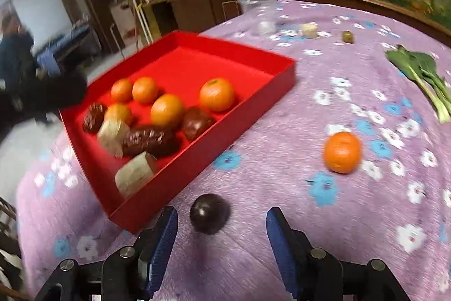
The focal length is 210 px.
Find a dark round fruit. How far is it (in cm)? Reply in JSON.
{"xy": [209, 213], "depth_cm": 13.4}
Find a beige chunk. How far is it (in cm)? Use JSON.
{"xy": [136, 173], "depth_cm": 14.5}
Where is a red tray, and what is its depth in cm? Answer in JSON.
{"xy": [180, 61], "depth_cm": 30.9}
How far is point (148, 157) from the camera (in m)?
0.158
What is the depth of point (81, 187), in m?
0.194
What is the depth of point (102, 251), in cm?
14.4
